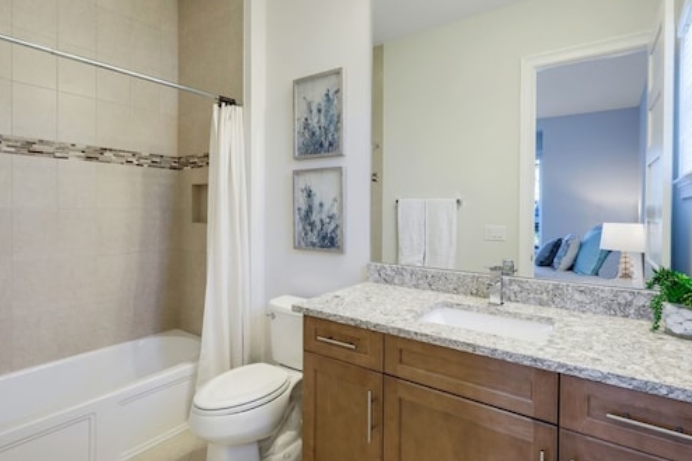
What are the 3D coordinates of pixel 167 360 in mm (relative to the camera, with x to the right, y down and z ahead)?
(-1270, 927, 2813)

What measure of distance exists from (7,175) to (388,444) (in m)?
2.41

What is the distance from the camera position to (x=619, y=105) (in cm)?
132

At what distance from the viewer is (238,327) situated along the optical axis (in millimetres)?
2311

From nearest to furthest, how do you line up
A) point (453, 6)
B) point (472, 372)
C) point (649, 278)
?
point (472, 372)
point (649, 278)
point (453, 6)

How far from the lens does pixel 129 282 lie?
269cm

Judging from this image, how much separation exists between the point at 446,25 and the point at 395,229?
97cm

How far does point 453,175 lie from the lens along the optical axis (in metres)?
1.72

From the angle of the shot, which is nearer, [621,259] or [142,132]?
[621,259]

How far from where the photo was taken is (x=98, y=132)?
250 centimetres

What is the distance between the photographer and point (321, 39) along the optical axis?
2081 millimetres

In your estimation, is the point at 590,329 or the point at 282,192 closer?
the point at 590,329

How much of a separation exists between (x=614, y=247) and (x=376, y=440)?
1102mm

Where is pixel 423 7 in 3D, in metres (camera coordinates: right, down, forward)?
(0.37, -1.04, 1.74)

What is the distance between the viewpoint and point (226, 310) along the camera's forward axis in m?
2.27

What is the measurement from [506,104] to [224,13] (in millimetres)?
1962

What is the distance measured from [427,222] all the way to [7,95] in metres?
2.37

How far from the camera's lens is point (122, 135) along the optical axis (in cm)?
262

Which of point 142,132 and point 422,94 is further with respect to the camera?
point 142,132

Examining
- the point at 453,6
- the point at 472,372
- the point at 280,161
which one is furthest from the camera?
the point at 280,161

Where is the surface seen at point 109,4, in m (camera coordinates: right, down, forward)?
(-1.54, -1.48, 2.51)

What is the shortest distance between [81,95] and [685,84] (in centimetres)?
308

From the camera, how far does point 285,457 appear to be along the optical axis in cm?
197
